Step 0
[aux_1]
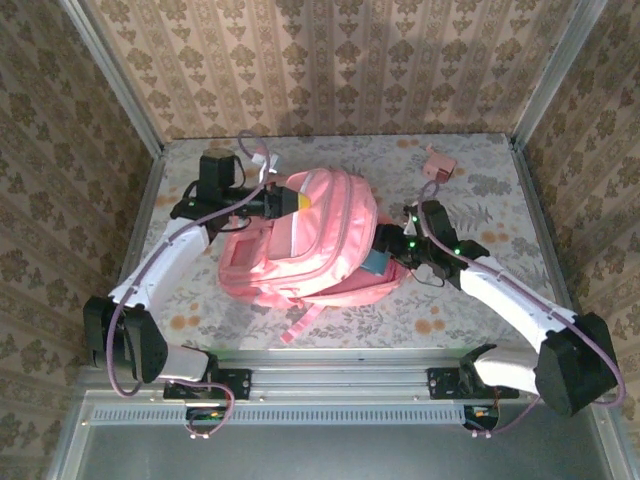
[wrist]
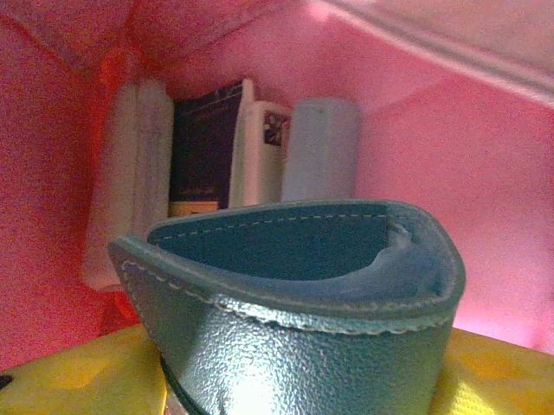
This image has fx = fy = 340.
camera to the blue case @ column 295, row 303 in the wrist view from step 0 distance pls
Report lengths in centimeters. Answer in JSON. {"result_cm": 5}
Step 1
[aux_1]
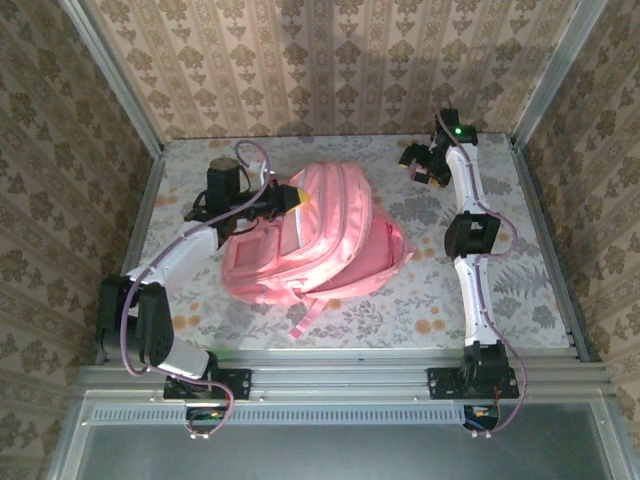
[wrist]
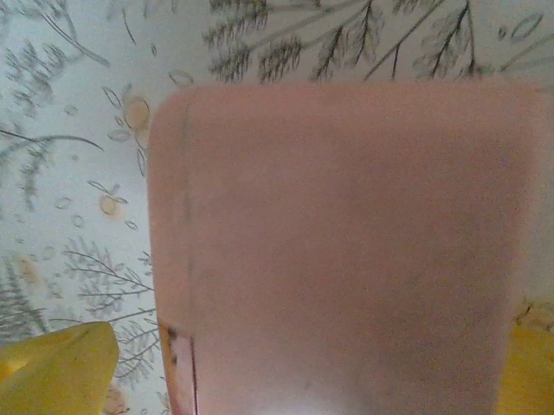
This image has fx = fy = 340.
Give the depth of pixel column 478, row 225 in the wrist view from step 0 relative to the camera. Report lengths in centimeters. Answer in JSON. {"result_cm": 19}
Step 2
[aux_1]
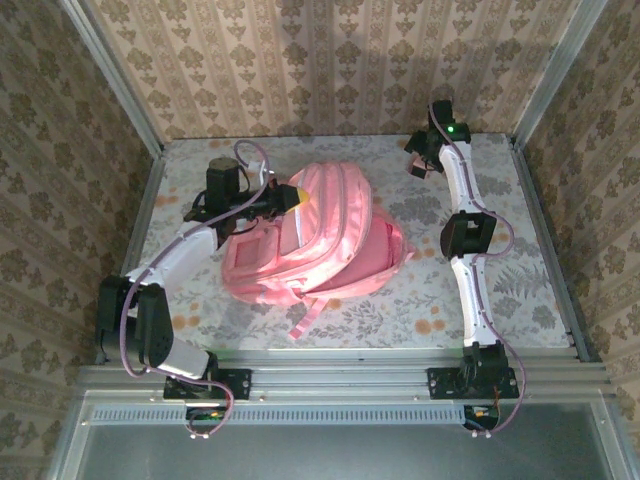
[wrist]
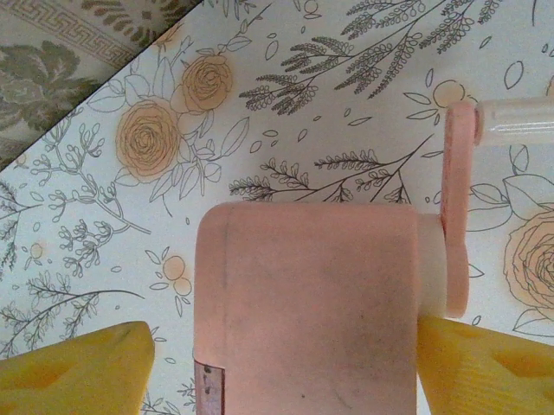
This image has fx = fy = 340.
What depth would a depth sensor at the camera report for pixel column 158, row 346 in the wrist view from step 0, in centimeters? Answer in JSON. {"result_cm": 7}
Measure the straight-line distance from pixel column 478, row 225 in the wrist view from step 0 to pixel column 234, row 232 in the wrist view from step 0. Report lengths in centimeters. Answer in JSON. {"result_cm": 15}
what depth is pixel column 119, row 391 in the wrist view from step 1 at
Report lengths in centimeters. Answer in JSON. {"result_cm": 17}
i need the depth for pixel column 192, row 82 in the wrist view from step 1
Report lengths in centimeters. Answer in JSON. {"result_cm": 11}
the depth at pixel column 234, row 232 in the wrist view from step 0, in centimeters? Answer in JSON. {"result_cm": 10}
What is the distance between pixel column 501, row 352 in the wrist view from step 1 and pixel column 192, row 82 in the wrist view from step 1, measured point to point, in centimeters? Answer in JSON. {"result_cm": 12}
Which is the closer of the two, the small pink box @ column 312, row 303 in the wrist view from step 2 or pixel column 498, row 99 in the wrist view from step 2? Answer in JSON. {"result": "small pink box @ column 312, row 303 in the wrist view from step 2"}
